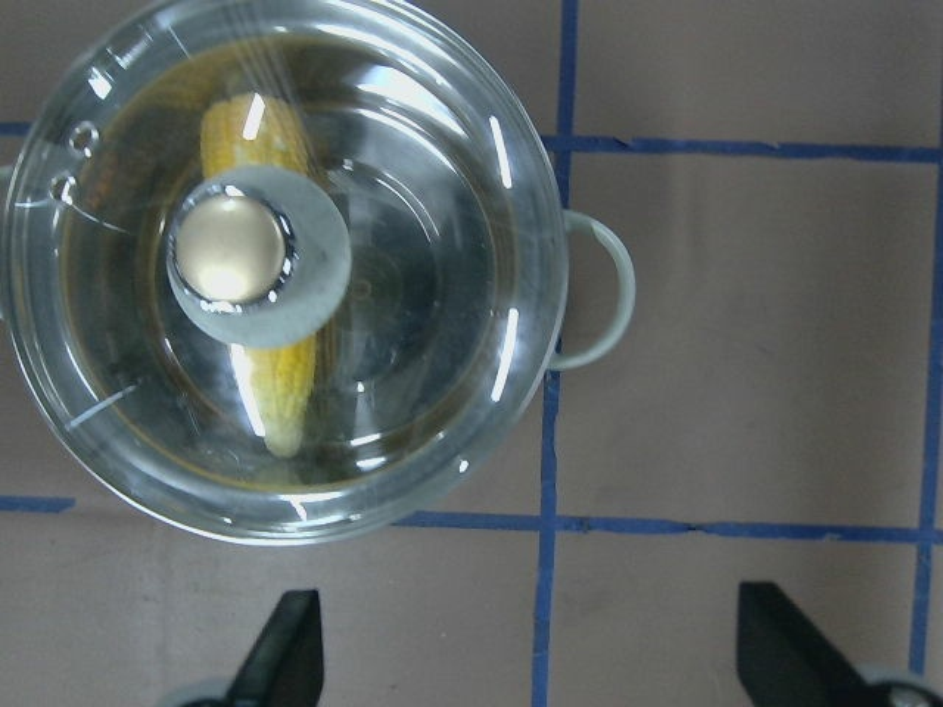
Give the distance from the end effector fingertips to the pot handle. [inches]
11.3 inches
For alignment with the lid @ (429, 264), what lateral step should the arm take (inches)?
1.5 inches to the left
In the end effector's frame, what displacement reaches the corn (inches)?
4.1 inches to the left, then 0.8 inches up, then 6.6 inches forward
Up or down relative to the camera picture to get the arm pointing at the lid?
Up
From the fingertips, how far forward (along the gripper axis) is the lid (inches)?
9.1 inches
